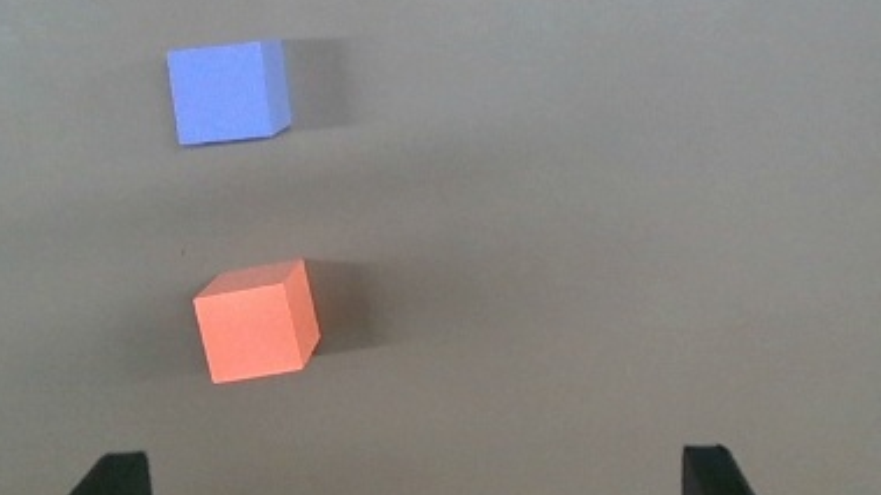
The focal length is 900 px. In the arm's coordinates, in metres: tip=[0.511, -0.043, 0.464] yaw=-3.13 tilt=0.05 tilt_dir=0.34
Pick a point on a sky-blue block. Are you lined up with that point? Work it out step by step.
Sky-blue block: pixel (231, 96)
Going straight down, the gripper lands at: (488, 132)
Error right in the picture ≈ -0.162 m
Error up in the picture ≈ 0.032 m
Picture right, in the arm's axes = (cos(yaw), sin(yaw)) = (cos(-3.13), sin(-3.13)) = (-1.000, -0.012)
Picture up, in the arm's axes = (-sin(yaw), cos(yaw)) = (0.012, -1.000)
Move = error right * picture right + error up * picture up = -0.162 * (-1.000, -0.012) + 0.032 * (0.012, -1.000) = (0.162, -0.030) m
New position = tip + move = (0.511, -0.043) + (0.162, -0.030) = (0.673, -0.073) m
Length of the move = sqrt(0.162^2 + (-0.030)^2) = 0.165 m
Lined up (within 0.02 m)? 0.165 >= 0.02, so no
